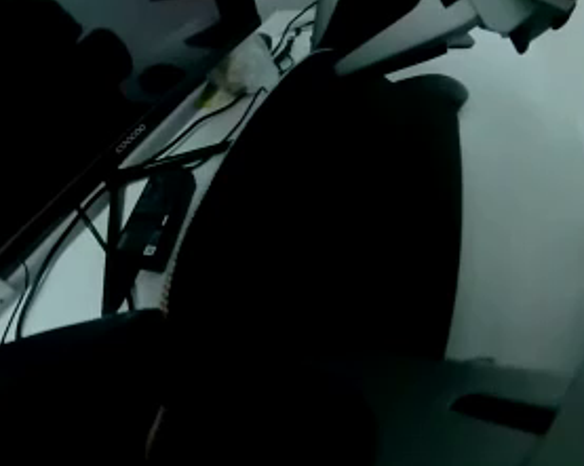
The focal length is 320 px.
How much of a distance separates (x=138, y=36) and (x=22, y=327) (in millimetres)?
336

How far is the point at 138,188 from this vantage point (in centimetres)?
35.9

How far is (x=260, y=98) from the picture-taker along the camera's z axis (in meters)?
0.48

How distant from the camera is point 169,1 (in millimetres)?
257

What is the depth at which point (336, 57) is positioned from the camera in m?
0.18

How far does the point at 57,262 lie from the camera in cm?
31.0

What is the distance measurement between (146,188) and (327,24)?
268mm

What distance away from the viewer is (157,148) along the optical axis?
16.37 inches

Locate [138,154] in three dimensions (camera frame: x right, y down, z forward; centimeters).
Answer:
(-21.5, -10.8, 40.6)

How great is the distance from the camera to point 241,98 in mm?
490

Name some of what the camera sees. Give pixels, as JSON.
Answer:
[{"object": "dark mat", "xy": [329, 230]}]

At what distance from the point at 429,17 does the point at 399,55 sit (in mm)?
25

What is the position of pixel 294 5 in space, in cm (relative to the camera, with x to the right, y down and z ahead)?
(4.8, -59.3, 73.8)

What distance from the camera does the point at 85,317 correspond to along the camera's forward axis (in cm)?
27.6

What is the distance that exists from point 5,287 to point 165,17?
36.3 cm
